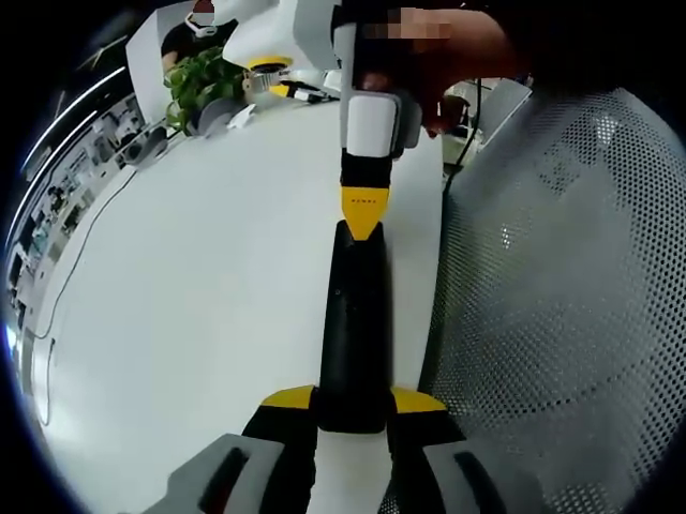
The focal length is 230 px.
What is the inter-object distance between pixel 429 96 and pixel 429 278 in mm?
128

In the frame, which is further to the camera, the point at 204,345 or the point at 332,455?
the point at 204,345

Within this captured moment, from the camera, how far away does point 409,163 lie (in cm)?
25.0

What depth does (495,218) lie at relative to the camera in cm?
14.2

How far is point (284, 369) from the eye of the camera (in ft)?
0.428

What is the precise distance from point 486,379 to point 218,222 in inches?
10.74

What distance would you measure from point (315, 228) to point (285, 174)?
109 millimetres

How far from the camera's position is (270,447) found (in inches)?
2.09

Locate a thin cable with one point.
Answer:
(80, 253)

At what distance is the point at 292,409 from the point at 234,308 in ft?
0.337

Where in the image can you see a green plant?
[209, 77]

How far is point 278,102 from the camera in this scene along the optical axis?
0.456 meters

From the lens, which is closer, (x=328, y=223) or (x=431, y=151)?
(x=328, y=223)

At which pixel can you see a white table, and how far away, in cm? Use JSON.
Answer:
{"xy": [204, 268], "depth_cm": 17.6}

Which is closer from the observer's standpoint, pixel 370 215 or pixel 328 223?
pixel 370 215

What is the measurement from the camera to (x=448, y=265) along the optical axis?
17.2cm

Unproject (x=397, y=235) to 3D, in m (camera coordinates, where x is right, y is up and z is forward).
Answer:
(0.036, 0.032, 0.186)

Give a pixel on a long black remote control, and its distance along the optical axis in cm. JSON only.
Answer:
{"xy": [352, 321], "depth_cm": 13.3}

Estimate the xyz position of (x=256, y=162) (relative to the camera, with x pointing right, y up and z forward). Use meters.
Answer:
(-0.138, 0.158, 0.271)

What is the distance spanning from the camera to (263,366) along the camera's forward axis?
131 mm

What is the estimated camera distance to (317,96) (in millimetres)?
409
